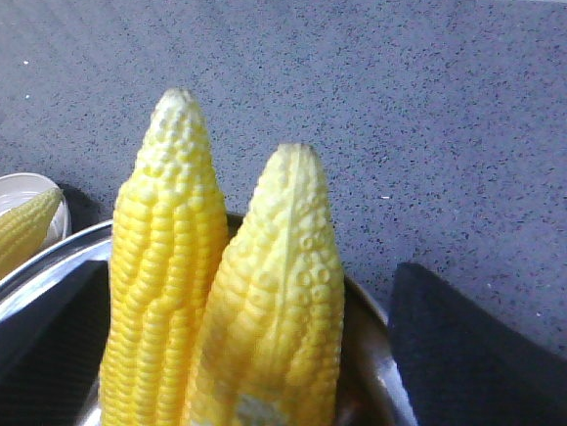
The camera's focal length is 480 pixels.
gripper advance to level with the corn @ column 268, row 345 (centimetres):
1.0
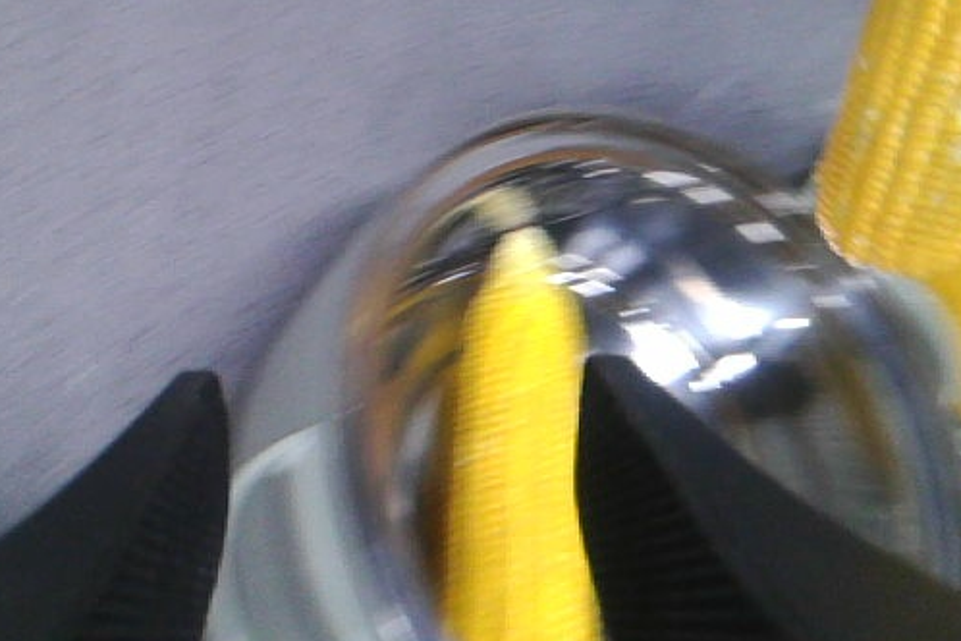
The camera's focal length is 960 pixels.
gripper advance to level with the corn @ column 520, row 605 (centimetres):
12.8
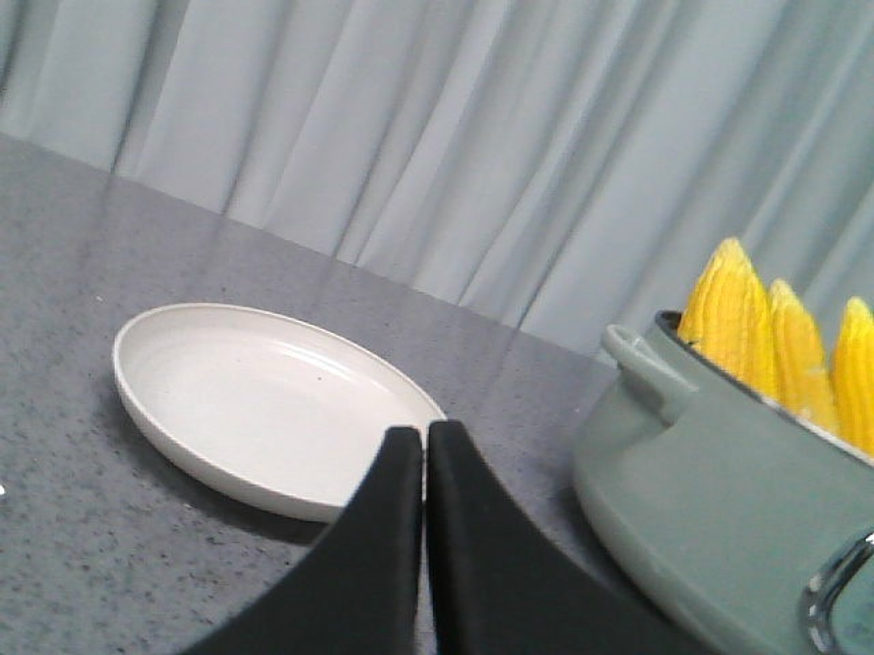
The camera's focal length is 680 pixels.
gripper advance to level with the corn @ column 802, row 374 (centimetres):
31.3
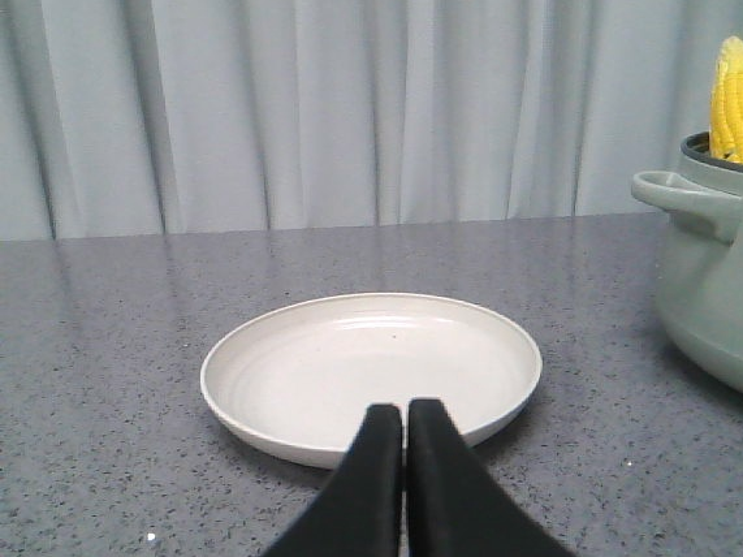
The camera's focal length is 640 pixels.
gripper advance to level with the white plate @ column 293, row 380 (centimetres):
25.0
